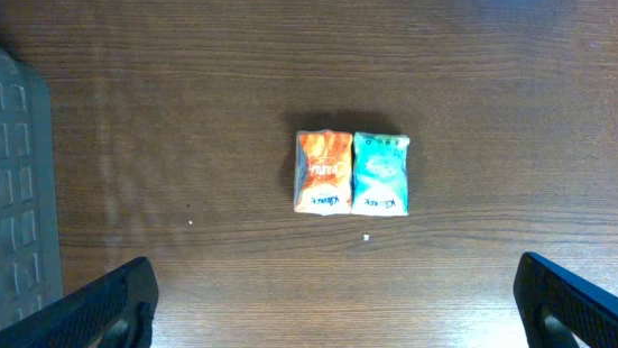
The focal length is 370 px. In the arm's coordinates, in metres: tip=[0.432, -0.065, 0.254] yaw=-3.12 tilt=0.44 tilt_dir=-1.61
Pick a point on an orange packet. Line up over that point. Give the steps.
Orange packet: pixel (323, 153)
Where the gripper would land: (330, 179)
Offset right in the image ≈ -0.005 m
Offset up in the image ≈ 0.024 m
Image right, in the arm's axes = (cos(yaw), sin(yaw)) = (cos(-3.12), sin(-3.12)) = (-1.000, -0.022)
Image up, in the arm's axes = (-sin(yaw), cos(yaw)) = (0.022, -1.000)
Move = offset right · image right + offset up · image up = -0.005 · (-1.000, -0.022) + 0.024 · (0.022, -1.000) = (0.006, -0.024) m
New position = tip + move = (0.432, -0.065) + (0.006, -0.024) = (0.438, -0.089) m
Length of the move = √(0.006² + (-0.024)²) = 0.025 m
Lined up already (within 0.02 m)? 0.025 ≥ 0.02, so no
